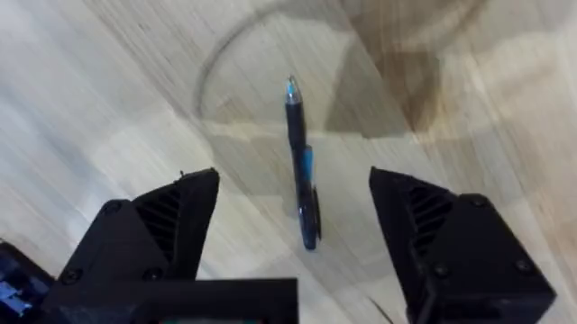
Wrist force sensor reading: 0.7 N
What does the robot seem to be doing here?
It seems to be getting ready to pick something up from the wooden surface.
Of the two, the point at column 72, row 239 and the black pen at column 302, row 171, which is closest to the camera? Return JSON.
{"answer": "black pen at column 302, row 171"}
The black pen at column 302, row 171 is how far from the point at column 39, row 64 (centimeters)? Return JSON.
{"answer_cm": 20.6}
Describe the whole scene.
A dark pen with blue parts lies on a pale wooden surface, between the two black fingers of a gripper. Soft shadows fall across the wood, and the picture is slightly blurry.
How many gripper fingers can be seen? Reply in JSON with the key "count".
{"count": 2}
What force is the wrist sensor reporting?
The wrist sensor is reporting a force of 0.7 N.
